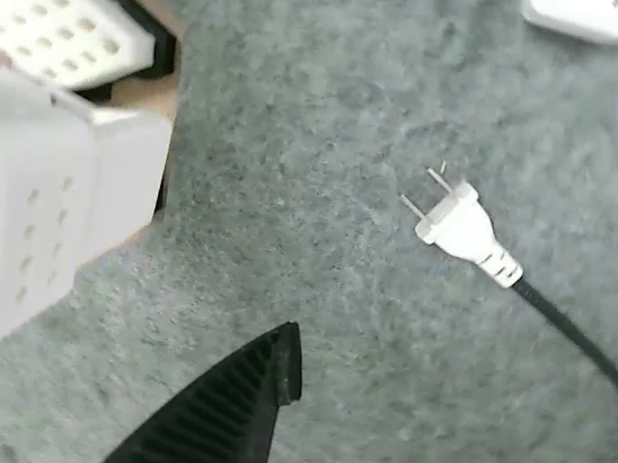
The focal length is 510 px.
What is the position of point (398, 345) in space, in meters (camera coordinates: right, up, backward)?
(0.037, -0.047, -0.209)

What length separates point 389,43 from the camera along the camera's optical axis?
16.6cm

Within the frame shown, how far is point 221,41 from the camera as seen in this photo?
17.5cm

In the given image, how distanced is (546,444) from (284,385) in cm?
15.9

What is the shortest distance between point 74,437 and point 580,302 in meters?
0.25

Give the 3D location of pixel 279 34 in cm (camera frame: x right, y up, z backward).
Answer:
(-1.0, 6.5, -17.1)

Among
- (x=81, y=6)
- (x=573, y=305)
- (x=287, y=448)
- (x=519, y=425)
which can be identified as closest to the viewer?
(x=81, y=6)

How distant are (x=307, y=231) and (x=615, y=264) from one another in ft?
0.37

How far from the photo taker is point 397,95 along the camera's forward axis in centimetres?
17.1

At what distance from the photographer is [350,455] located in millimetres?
237

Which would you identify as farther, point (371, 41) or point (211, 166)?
point (211, 166)

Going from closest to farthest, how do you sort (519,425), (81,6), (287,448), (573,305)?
(81,6) → (573,305) → (519,425) → (287,448)

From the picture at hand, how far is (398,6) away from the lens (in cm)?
16.2

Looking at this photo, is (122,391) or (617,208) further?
(122,391)

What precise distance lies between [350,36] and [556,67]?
2.61 inches

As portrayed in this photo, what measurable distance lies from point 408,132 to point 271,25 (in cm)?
5.8

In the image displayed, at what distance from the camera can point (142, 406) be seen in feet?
0.81

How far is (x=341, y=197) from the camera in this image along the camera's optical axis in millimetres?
189

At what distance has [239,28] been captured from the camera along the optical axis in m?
0.17

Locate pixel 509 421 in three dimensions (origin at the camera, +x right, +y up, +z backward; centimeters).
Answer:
(8.6, -8.2, -21.4)

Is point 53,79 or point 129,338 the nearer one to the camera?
point 53,79

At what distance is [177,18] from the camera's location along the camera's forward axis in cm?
17.5

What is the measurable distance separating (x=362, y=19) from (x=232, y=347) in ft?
0.47
